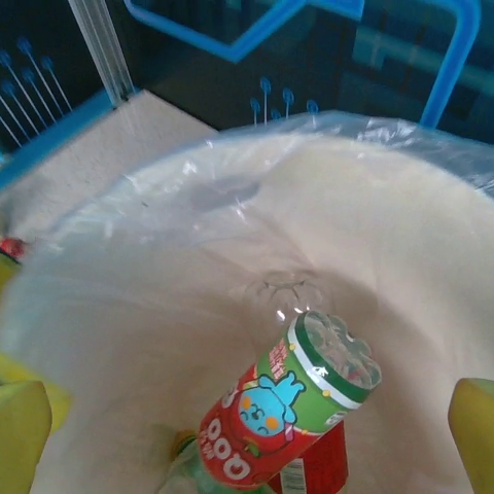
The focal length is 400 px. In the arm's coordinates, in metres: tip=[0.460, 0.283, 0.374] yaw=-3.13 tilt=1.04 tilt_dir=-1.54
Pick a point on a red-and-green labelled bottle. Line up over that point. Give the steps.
Red-and-green labelled bottle: at (287, 417)
Spot straight below the gripper: (260, 469)
Error right in the picture ≈ 0.017 m
Error up in the picture ≈ 0.024 m
Picture right, in the arm's axes = (cos(yaw), sin(yaw)) = (cos(-3.13), sin(-3.13)) = (-1.000, -0.012)
Picture up, in the arm's axes = (-sin(yaw), cos(yaw)) = (0.012, -1.000)
Move = error right × picture right + error up × picture up = 0.017 × (-1.000, -0.012) + 0.024 × (0.012, -1.000) = (-0.017, -0.024) m
Goal = tip + move = (0.460, 0.283) + (-0.017, -0.024) = (0.443, 0.259) m
Distance to move = √((-0.017)² + (-0.024)²) = 0.029 m
Already lined up (within 0.02 m)? 0.029 ≥ 0.02, so no
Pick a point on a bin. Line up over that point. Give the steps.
Bin: at (447, 257)
Spot straight below the gripper: (260, 469)
Error right in the picture ≈ 0.110 m
Error up in the picture ≈ 0.098 m
Picture right, in the arm's axes = (cos(yaw), sin(yaw)) = (cos(-3.13), sin(-3.13)) = (-1.000, -0.012)
Picture up, in the arm's axes = (-sin(yaw), cos(yaw)) = (0.012, -1.000)
Move = error right × picture right + error up × picture up = 0.110 × (-1.000, -0.012) + 0.098 × (0.012, -1.000) = (-0.109, -0.099) m
Goal = tip + move = (0.460, 0.283) + (-0.109, -0.099) = (0.351, 0.184) m
Distance to move = √((-0.109)² + (-0.099)²) = 0.147 m
Already lined up (within 0.02 m)? 0.147 ≥ 0.02, so no
